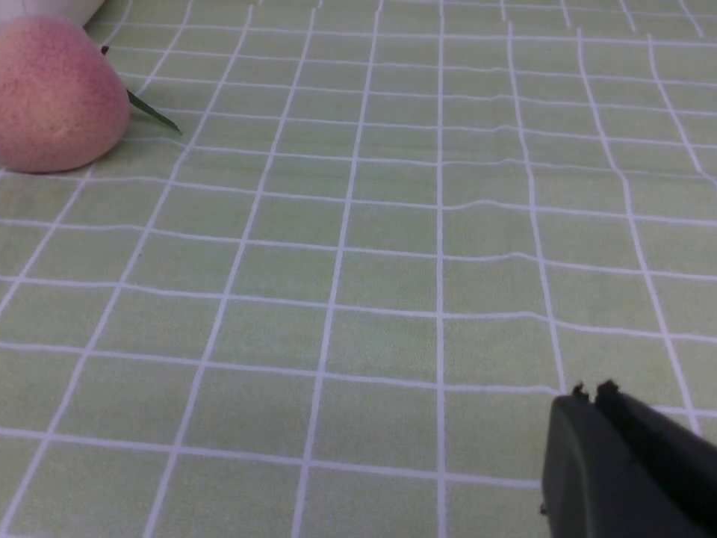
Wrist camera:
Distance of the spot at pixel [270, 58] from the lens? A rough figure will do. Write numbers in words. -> forty-seven centimetres
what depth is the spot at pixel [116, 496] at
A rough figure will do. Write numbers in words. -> twenty-three centimetres
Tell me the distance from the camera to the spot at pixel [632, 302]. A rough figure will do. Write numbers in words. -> thirty-one centimetres
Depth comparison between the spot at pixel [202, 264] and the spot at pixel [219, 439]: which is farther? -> the spot at pixel [202, 264]
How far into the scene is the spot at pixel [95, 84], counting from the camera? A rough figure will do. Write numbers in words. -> thirty-four centimetres
